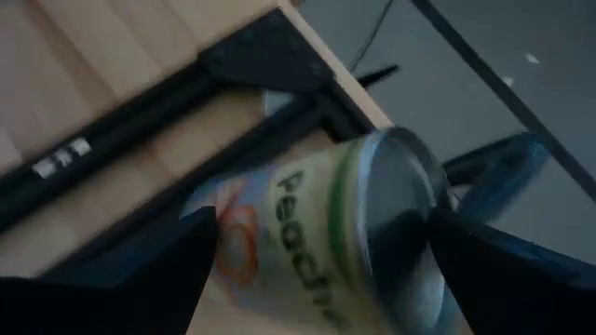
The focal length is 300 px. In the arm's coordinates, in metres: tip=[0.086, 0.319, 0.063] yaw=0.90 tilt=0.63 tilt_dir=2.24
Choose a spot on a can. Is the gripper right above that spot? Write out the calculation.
Can: at (336, 232)
Spot straight below the gripper: (327, 222)
Offset right in the image: about -0.003 m
Offset up in the image: about -0.005 m
Image right, in the arm's axes = (cos(yaw), sin(yaw)) = (cos(0.90), sin(0.90)) = (0.622, 0.783)
Image up, in the arm's axes = (-sin(yaw), cos(yaw)) = (-0.783, 0.622)
Move = offset right * image right + offset up * image up = -0.003 * (0.622, 0.783) + (-0.005) * (-0.783, 0.622) = (0.002, -0.005) m
Goal = tip + move = (0.086, 0.319) + (0.002, -0.005) = (0.088, 0.314) m
Length of the move = sqrt(0.002^2 + (-0.005)^2) = 0.005 m
Lined up (within 0.02 m)? 0.005 < 0.02, so yes
